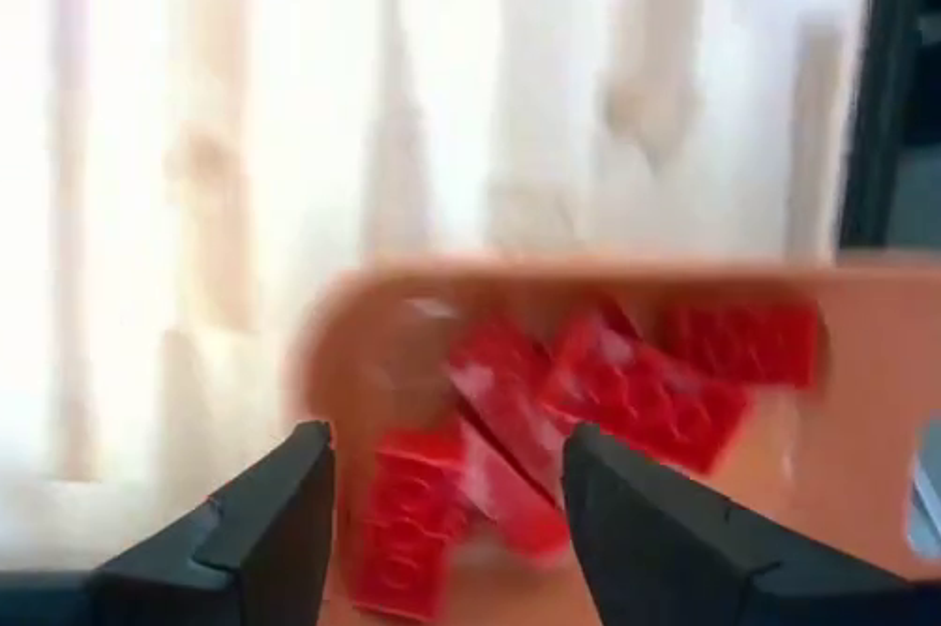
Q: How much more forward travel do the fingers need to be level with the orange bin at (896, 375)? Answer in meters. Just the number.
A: 0.080
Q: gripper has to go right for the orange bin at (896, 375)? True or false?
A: true
